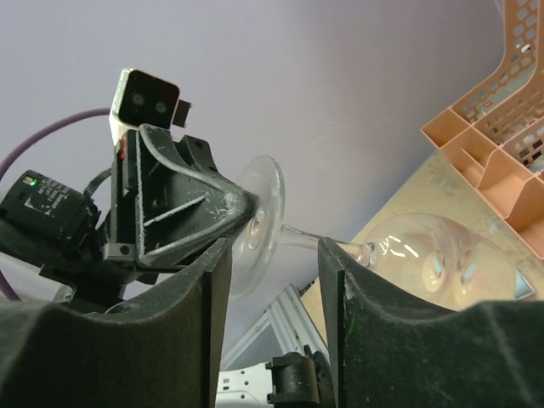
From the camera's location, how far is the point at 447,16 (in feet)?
2.140

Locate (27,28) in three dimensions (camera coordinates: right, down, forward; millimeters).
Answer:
(-376, -271, 497)

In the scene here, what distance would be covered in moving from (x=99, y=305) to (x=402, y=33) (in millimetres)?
679

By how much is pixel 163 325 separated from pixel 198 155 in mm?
194

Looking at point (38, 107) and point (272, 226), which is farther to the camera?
point (38, 107)

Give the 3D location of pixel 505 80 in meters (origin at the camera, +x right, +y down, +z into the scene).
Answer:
(0.412, -0.232, 0.597)

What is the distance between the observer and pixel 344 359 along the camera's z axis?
0.095 metres

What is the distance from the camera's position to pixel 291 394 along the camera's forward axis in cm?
46.0

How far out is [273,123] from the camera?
0.639 meters

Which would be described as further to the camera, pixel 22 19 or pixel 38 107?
pixel 38 107

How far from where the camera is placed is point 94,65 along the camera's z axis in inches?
21.11

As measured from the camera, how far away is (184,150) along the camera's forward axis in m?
0.243

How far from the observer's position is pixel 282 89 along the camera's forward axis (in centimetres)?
62.0

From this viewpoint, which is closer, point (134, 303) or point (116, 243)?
point (134, 303)

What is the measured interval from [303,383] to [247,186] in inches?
15.58

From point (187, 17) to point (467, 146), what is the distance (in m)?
0.524

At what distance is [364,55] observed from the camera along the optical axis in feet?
2.088
